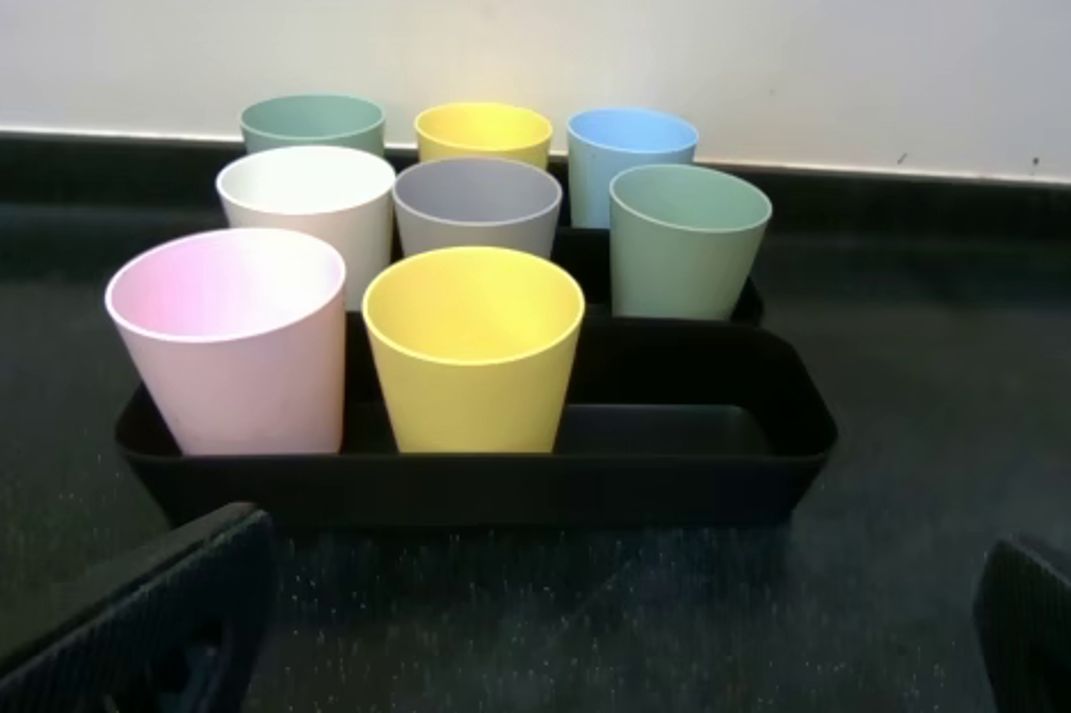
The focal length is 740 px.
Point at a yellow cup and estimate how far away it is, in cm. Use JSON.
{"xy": [471, 309], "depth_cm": 30.6}
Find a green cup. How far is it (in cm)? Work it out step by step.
Position in the image: (699, 247)
Edge pixels: (610, 242), (759, 242)
Apparent size = 759 - 610 = 149 px
Actual size ≈ 7.2 cm
Distance from the camera = focal length · actual size / apparent size = 740 · 7.2 / 149 = 35.8 cm
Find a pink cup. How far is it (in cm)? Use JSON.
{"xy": [227, 311], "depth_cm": 29.0}
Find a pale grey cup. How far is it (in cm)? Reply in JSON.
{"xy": [471, 199], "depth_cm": 38.5}
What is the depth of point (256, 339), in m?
0.234
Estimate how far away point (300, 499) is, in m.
0.269
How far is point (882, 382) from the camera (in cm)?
40.8
